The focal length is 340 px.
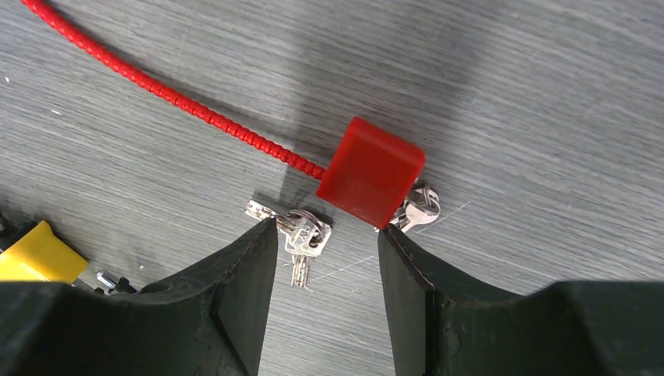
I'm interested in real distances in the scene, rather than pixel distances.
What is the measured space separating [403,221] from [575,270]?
8.6cm

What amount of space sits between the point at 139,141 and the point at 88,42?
42 millimetres

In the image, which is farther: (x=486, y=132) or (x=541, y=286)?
(x=541, y=286)

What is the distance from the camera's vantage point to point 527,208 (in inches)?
5.71

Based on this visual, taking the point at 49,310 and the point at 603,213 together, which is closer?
the point at 49,310

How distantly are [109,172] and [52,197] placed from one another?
0.041 metres

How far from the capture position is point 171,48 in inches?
5.12

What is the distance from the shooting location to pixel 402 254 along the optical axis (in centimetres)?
10.1

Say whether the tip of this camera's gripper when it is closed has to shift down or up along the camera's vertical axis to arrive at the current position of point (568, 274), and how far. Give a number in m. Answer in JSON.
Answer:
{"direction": "down", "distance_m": 0.024}

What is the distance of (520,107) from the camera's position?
0.410 ft

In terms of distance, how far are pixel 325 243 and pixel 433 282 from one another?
0.280 ft

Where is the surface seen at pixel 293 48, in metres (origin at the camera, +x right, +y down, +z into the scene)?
(-0.015, -0.052, 0.125)

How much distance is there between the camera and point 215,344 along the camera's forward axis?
0.232 ft

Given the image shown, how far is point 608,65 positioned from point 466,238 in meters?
0.084

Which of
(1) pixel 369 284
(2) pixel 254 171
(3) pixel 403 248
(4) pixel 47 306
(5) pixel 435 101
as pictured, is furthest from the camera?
(1) pixel 369 284

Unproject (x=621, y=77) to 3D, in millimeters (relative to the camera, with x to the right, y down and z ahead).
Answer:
(100, -39, 116)

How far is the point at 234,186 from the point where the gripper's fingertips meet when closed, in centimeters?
4.8

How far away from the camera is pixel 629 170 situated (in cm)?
13.2

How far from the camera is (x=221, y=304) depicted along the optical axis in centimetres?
7.3

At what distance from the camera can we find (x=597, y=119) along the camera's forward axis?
0.124 m

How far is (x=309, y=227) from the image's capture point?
0.158 m

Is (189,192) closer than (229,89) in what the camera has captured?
No

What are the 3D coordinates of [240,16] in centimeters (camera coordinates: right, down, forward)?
(-3.4, -6.2, 12.1)

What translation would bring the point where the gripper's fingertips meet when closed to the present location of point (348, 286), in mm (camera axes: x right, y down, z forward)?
(11, 35, 30)

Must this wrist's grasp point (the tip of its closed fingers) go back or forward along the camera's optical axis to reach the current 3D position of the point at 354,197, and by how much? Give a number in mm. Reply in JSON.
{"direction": "back", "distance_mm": 19}

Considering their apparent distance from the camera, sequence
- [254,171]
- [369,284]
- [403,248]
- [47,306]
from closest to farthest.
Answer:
[47,306]
[403,248]
[254,171]
[369,284]

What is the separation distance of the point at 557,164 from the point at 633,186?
32mm
